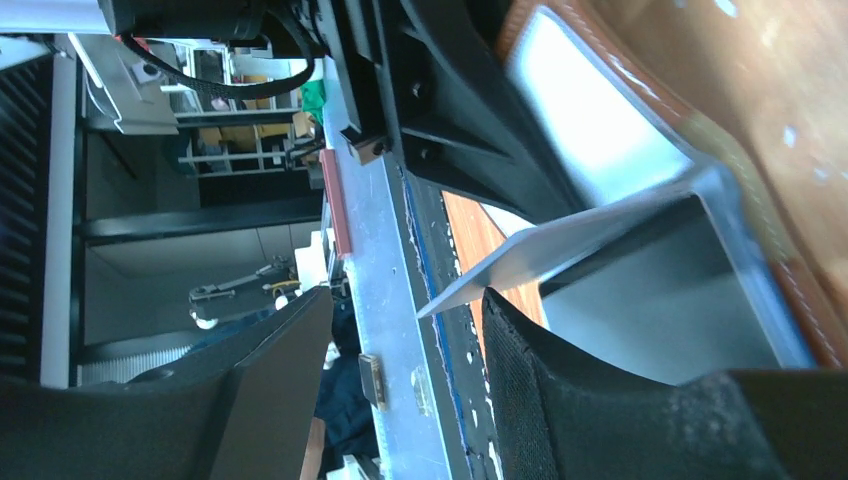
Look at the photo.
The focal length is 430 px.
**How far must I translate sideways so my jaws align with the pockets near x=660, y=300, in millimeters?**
Right by 74 millimeters.

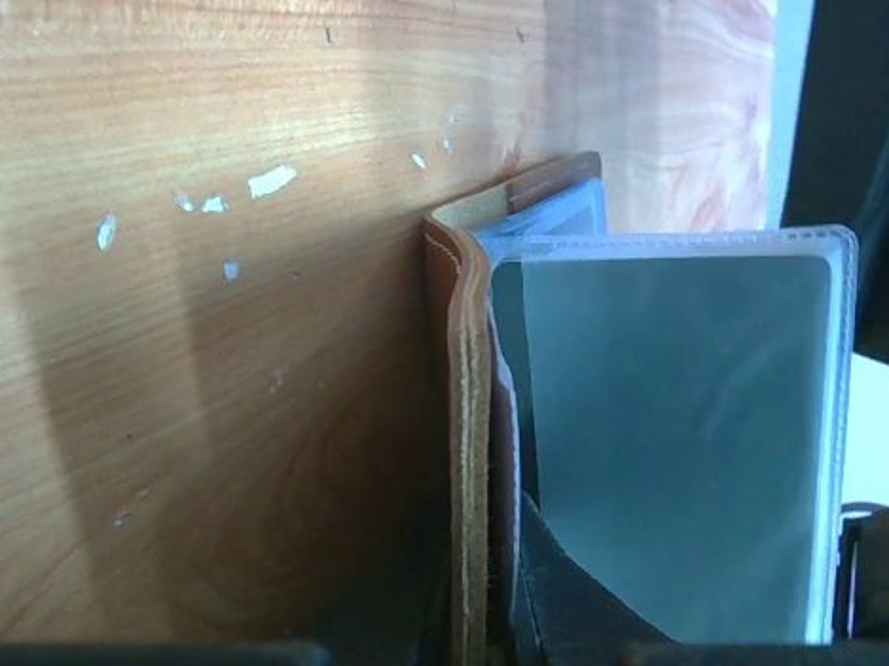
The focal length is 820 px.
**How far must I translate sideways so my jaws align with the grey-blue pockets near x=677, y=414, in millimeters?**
Right by 31 millimeters.

